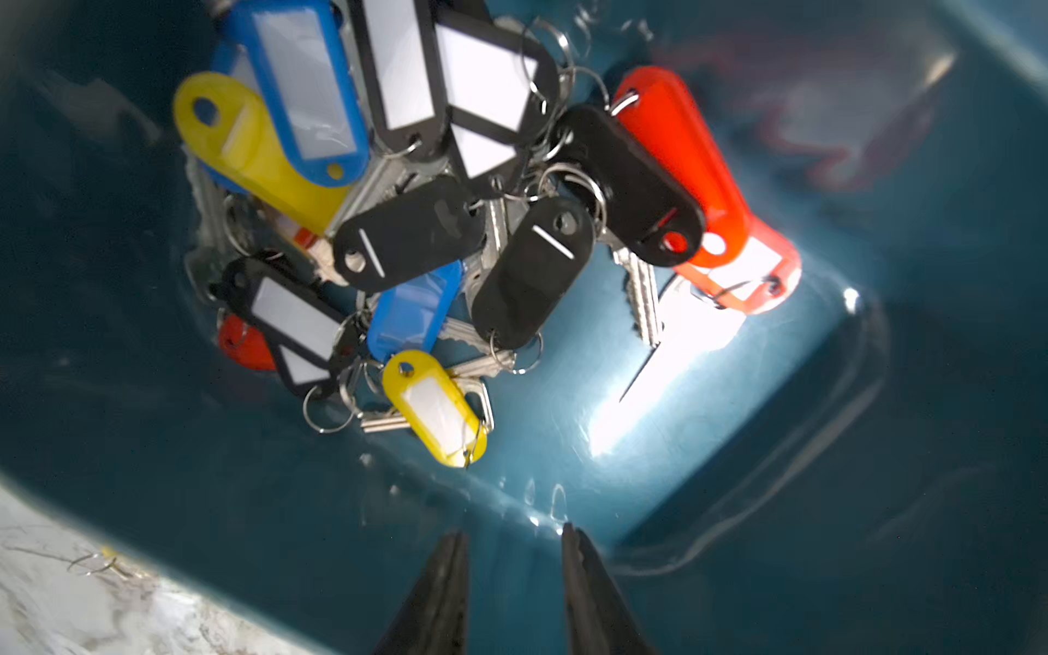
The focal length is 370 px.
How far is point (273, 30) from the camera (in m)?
0.088
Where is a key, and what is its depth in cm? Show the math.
Location: (432, 227)
Opposite edges: (337, 271), (468, 209)
Span in the image = sqrt((468 - 337)^2 + (271 - 209)^2) = 145 px
Actual span ≈ 4.4 cm
Depth = focal length * actual span / span in the image = 370 * 4.4 / 145 = 11.2 cm
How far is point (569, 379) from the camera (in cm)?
13.0
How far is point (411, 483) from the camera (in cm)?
14.5
